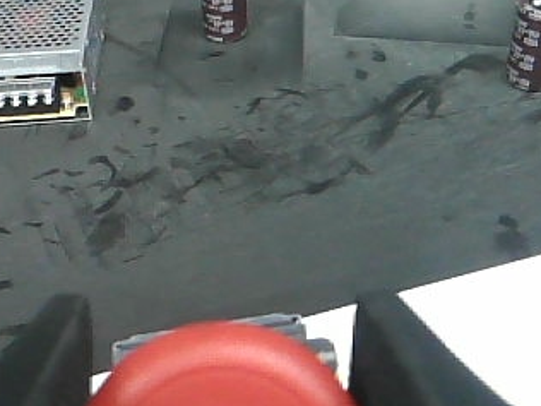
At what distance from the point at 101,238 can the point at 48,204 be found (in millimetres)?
41

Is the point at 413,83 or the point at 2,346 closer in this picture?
the point at 2,346

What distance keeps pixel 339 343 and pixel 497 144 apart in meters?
0.184

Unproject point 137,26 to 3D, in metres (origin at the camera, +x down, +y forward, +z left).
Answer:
(-0.121, 0.570, 0.091)

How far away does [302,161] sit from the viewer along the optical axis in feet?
1.489

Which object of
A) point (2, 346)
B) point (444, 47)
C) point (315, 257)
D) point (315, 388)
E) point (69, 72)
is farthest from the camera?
point (444, 47)

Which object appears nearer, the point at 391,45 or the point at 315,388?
the point at 315,388

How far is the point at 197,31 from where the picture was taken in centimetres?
56.3

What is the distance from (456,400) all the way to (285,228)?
13.10 inches

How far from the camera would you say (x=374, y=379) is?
0.100m

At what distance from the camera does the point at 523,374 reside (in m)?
0.327

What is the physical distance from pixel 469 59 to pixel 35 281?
294 millimetres

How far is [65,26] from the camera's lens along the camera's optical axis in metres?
0.496

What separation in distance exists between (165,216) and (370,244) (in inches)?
4.03

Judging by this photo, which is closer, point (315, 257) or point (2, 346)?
point (2, 346)

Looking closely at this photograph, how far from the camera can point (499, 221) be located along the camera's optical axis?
0.416m

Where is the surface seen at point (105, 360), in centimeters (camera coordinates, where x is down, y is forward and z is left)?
(6.4, 35.2, 6.8)

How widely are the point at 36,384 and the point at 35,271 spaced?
0.324 metres

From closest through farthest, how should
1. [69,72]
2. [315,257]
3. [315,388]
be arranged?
[315,388] < [315,257] < [69,72]

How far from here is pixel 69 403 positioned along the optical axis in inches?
3.77

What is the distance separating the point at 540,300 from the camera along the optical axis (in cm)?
35.0

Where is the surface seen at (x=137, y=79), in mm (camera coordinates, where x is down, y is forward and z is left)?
(-77, 520, 83)

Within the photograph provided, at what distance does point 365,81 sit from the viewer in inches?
20.07
